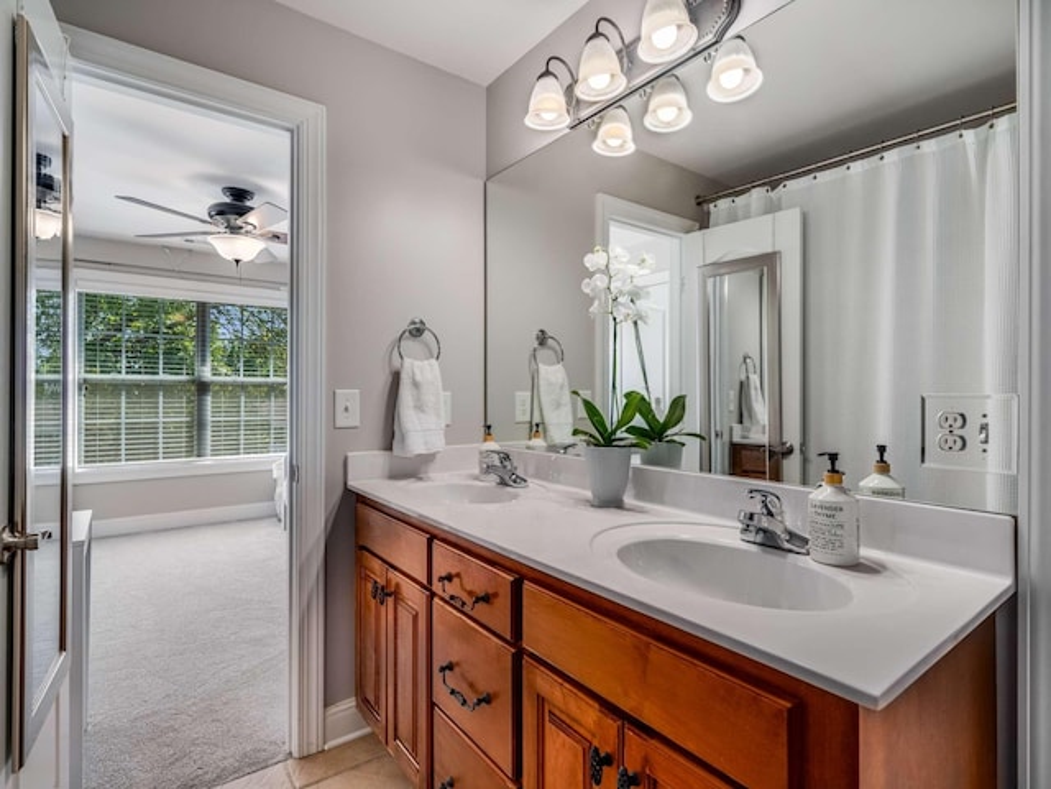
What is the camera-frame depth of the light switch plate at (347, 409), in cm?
192.8
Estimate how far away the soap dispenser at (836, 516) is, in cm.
101.8
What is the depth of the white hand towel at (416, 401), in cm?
200.6
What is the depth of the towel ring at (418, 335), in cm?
208.9
